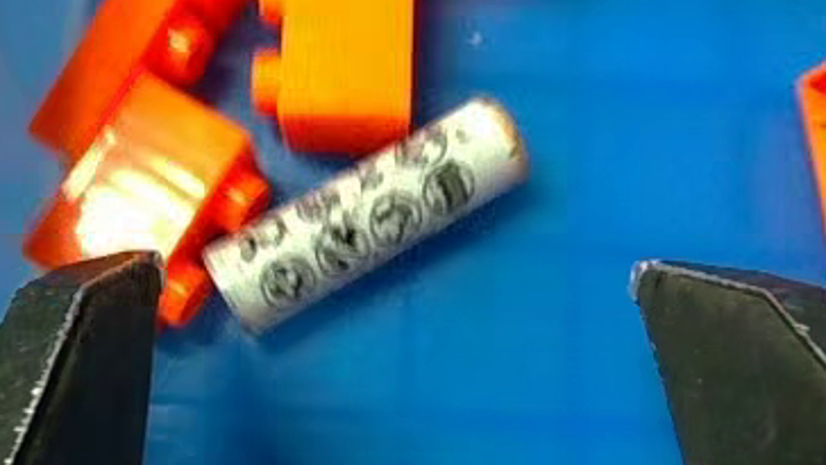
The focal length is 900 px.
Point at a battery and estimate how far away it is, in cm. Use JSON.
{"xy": [321, 241], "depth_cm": 12.0}
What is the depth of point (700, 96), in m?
0.138
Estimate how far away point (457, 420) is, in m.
0.126
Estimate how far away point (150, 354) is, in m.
0.101
